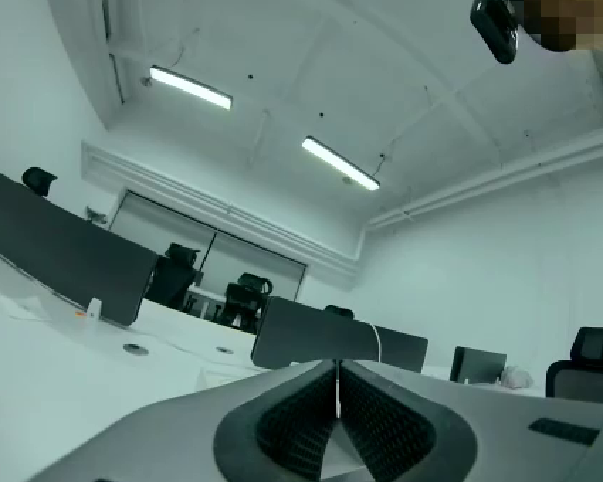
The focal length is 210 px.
Pixel (200,287) is how far from the camera? Measure in meters. Roughly is fine. 3.5 meters
How much extra depth does pixel (369,238) have over pixel (519,284)? Measure in meters. Roughly is fine. 2.9 meters
What depth would a depth sensor at the camera report for pixel (230,291)? Measure in meters. Roughly is fine. 2.8 meters
What's the range from the camera to pixel (213,131)? Measure in meters. Roughly is fine. 3.6 meters
What distance separates pixel (388,271) from the camera? Measure in meters. Roughly is fine. 3.5 meters
If I'm looking through this camera, how far away is pixel (365,169)? Measure in meters. Roughly is fine. 3.5 meters
